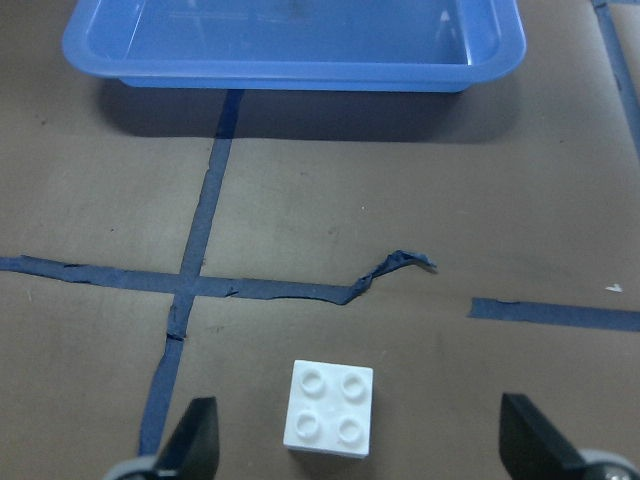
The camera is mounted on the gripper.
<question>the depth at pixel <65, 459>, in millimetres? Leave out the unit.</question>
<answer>186</answer>
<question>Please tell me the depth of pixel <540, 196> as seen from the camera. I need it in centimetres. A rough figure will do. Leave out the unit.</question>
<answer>24</answer>
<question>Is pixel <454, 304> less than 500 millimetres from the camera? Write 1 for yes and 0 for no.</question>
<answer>1</answer>
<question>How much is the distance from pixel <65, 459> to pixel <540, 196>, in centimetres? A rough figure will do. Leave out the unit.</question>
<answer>25</answer>
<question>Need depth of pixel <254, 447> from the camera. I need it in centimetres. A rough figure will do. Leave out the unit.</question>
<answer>19</answer>
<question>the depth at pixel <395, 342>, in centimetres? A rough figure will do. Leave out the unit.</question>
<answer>21</answer>
